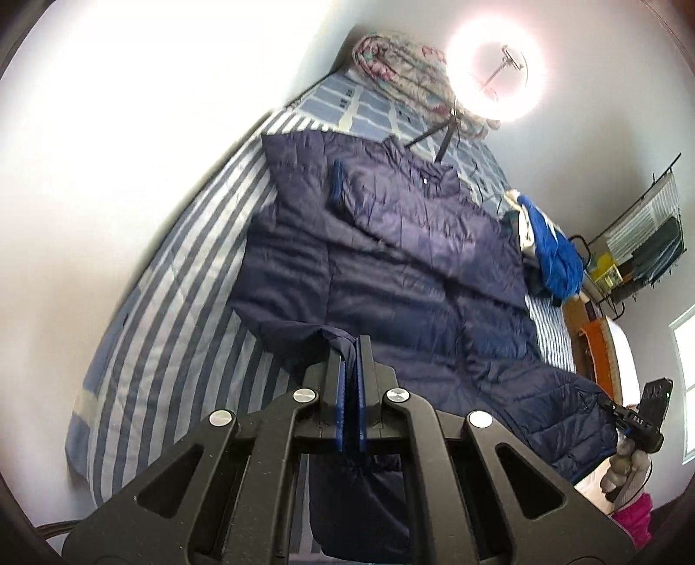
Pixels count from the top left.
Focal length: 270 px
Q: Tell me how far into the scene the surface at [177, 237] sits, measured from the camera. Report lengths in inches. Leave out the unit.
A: 10.4
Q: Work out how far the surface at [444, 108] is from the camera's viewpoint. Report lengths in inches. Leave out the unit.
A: 38.5
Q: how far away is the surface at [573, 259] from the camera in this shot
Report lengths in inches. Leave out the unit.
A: 23.9
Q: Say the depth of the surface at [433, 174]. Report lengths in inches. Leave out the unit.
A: 23.8
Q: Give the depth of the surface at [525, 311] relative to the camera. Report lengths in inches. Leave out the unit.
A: 18.4
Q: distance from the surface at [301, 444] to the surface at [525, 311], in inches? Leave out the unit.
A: 21.9
